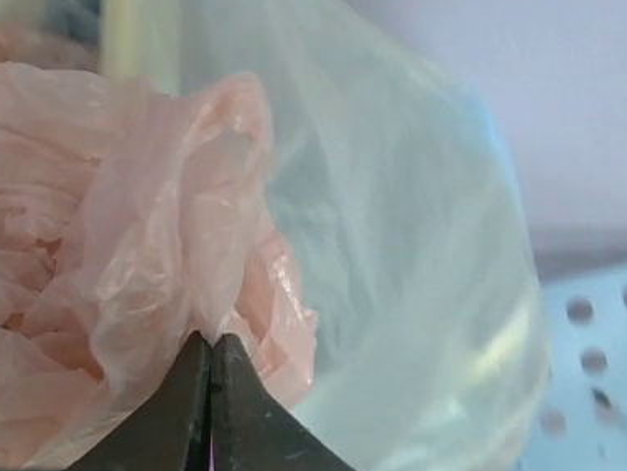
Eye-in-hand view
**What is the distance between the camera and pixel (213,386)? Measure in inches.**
about 4.4in

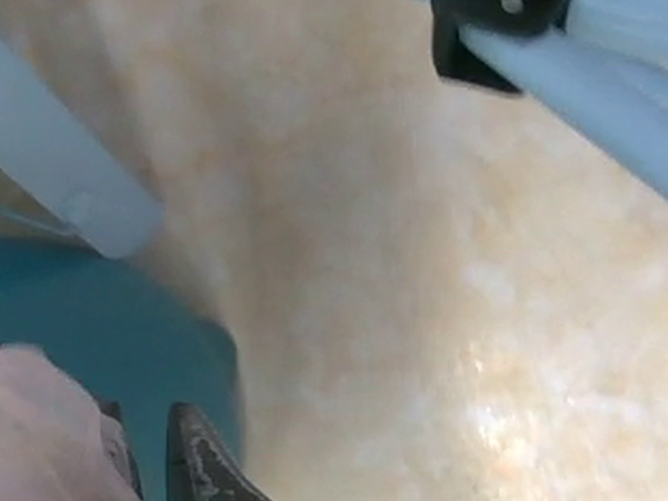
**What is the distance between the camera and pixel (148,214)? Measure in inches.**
about 16.6in

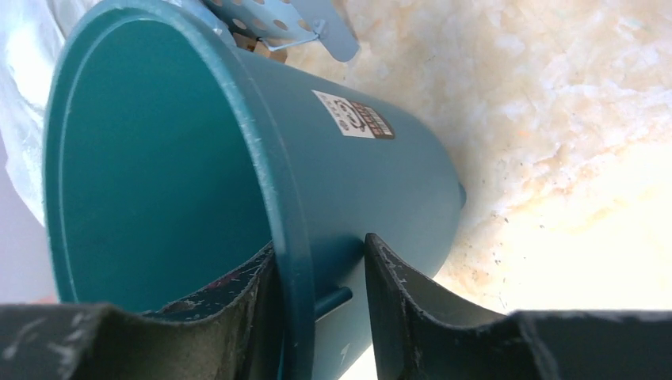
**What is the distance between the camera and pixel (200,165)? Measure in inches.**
about 11.7in

